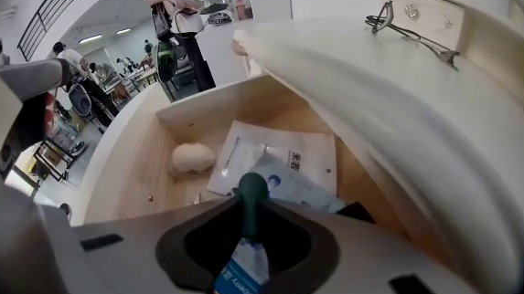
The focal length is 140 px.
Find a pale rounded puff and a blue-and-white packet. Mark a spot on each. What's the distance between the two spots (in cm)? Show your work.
Pale rounded puff: pixel (192, 156), depth ≈ 16.9 cm
Blue-and-white packet: pixel (303, 189), depth ≈ 13.6 cm
Offset across the image ≈ 13.5 cm
Depth offset = 16.9 − 13.6 = 3.3 cm
Distance = √(offset across the image² + depth offset²) = √(13.5² + 3.3²) = 13.9 cm
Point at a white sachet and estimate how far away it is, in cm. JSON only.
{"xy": [278, 147], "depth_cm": 17.9}
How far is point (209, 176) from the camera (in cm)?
17.1
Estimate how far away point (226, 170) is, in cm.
17.1
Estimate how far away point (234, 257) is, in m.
0.10
